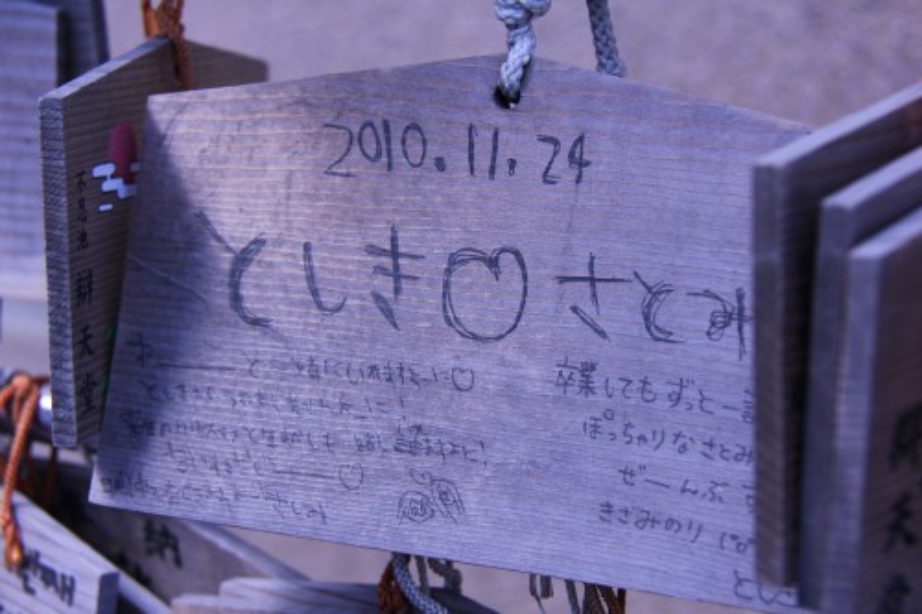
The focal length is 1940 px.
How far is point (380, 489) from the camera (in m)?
0.412
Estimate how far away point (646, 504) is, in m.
0.391
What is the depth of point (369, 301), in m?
0.411
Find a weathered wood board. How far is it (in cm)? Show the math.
Pixel: (452, 323)
Endpoints: (126, 279), (745, 362)
Size in pixels = √((745 - 126)² + (362 - 279)²) = 625 px
Actual size ≈ 13.0 cm
Depth = focal length × actual size / size in pixels = 1940 × 13.0 / 625 = 40.4 cm
